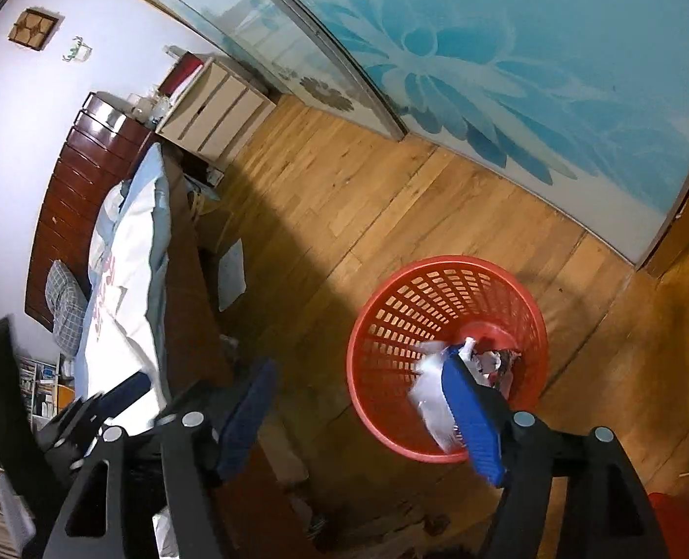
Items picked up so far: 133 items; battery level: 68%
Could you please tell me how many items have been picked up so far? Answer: So far, 133 items have been picked up.
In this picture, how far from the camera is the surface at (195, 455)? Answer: 6.2 cm.
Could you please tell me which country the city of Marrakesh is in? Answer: Marrakesh is in Morocco.
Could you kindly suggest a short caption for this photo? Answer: A robotic gripper reaches over a red wastebasket beside a bed.
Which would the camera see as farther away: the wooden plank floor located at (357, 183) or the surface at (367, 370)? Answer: The wooden plank floor located at (357, 183).
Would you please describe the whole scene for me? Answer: This is a bedroom seen at a tilted angle, with a bed and a dark wooden headboard on the left and a red plastic basket holding some litter on the wooden floor. Panels with a blue floral pattern stand on the upper right, and a chest of drawers is near the head of the bed. Black gripper parts with blue pads reach in from the bottom of the view.
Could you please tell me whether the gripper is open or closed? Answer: The gripper is open, with its two blue-padded fingers spread well apart.
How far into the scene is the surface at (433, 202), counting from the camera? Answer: 78.3 cm.
